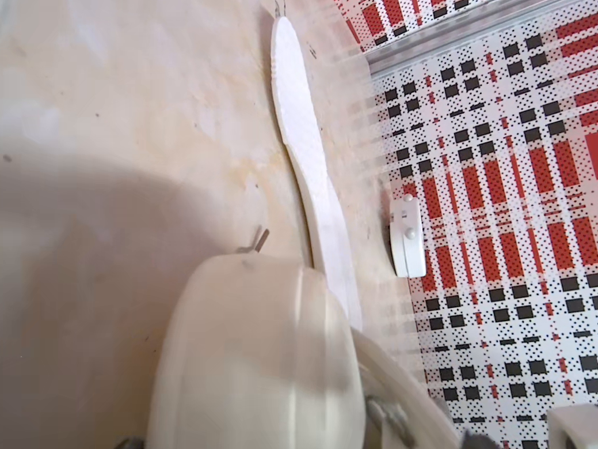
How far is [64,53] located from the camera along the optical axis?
132 mm

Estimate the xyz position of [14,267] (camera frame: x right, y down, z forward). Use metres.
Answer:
(-0.075, 0.011, 0.103)

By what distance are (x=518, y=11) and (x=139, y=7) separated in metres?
0.66

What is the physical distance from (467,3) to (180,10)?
60.5cm

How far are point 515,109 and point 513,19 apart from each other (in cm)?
13.8

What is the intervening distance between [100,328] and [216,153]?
0.342ft

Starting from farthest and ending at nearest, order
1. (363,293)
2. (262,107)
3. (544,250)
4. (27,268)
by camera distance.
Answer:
1. (544,250)
2. (363,293)
3. (262,107)
4. (27,268)

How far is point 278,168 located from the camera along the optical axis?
0.875 ft

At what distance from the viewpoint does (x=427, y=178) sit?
0.68 m

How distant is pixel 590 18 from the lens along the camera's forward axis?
1.987 ft

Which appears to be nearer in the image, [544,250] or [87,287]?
[87,287]

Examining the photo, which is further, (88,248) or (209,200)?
(209,200)

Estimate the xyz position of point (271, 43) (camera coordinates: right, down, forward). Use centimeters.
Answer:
(-1.9, -11.8, 27.6)

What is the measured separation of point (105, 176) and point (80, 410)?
0.232 feet

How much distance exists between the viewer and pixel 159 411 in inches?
3.11

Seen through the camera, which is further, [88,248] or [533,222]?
[533,222]

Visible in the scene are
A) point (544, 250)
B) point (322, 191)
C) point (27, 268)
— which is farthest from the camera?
point (544, 250)

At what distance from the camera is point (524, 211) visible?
61.4cm

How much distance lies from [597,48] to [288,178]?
60.5 centimetres

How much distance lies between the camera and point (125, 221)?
0.14 meters

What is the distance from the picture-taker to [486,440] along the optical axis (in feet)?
0.29

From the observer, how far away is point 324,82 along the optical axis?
0.41 meters

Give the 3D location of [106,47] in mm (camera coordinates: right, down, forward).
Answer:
(-72, -62, 149)
